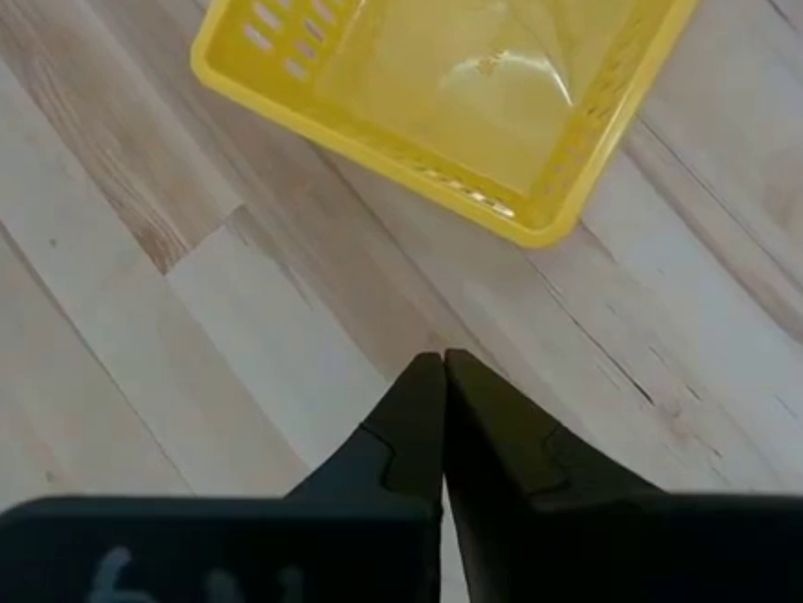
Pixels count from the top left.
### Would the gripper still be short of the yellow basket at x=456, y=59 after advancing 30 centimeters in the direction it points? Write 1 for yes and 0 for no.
0

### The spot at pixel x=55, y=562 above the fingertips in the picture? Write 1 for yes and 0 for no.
0.

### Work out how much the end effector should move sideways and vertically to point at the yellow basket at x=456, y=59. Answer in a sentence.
Shift 1.4 centimeters right and 5.4 centimeters up.

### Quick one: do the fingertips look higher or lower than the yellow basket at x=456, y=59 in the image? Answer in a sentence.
In the image, the fingertips appear lower than the yellow basket at x=456, y=59.

